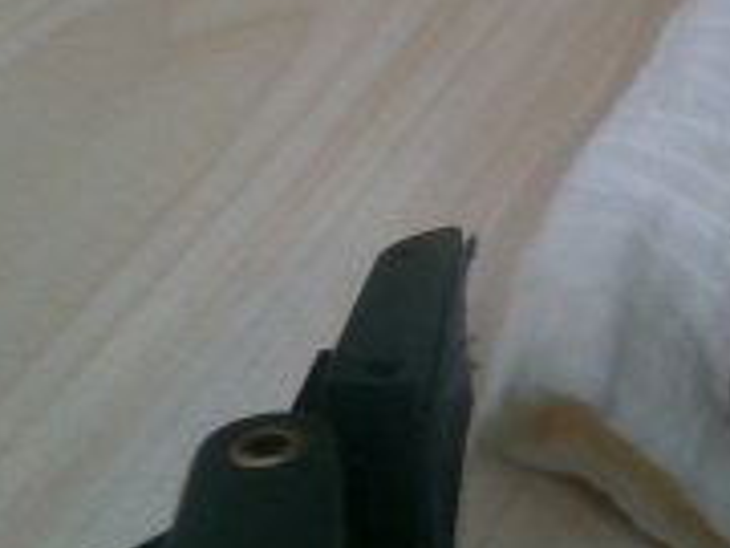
From where the picture was taken, the spot at pixel [143, 34] is about 15.1 cm away.
Of the two, the spot at pixel [127, 107] and the spot at pixel [569, 444], the one nearest the camera is the spot at pixel [569, 444].
In this image, the depth of the spot at pixel [691, 152] is roughly 14.1 cm.
Measured from the camera, the spot at pixel [326, 322] is 12.7 cm away.
The camera depth at the spot at pixel [577, 290] is 12.6 cm.
The 3D distance between the spot at pixel [590, 261] and the spot at pixel [127, 107] comes to 7.5 cm.
